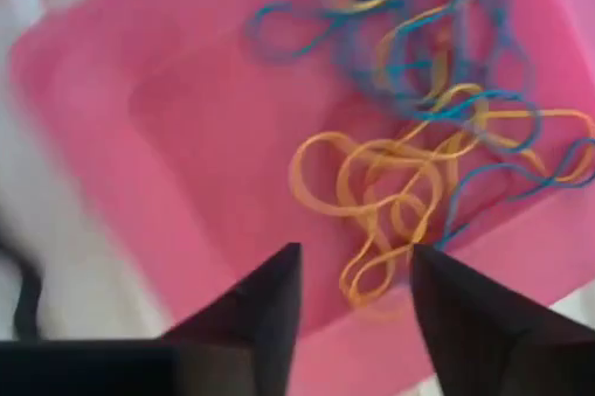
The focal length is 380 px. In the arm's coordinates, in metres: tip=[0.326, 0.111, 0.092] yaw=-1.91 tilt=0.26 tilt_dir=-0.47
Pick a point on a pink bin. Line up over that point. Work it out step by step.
Pink bin: at (174, 119)
Spot straight below the gripper: (340, 214)
Gap right in the picture: about -0.088 m
Gap up in the picture: about 0.050 m
Picture right, in the arm's axes = (cos(yaw), sin(yaw)) = (cos(-1.91), sin(-1.91)) = (-0.333, -0.943)
Picture up, in the arm's axes = (-sin(yaw), cos(yaw)) = (0.943, -0.333)
Move = gap right * picture right + gap up * picture up = -0.088 * (-0.333, -0.943) + 0.050 * (0.943, -0.333) = (0.076, 0.066) m
Target = tip + move = (0.326, 0.111) + (0.076, 0.066) = (0.402, 0.177) m
Distance to move = sqrt(0.076^2 + 0.066^2) = 0.101 m
Lined up to begin with (within 0.02 m)? 0.101 >= 0.02, so no
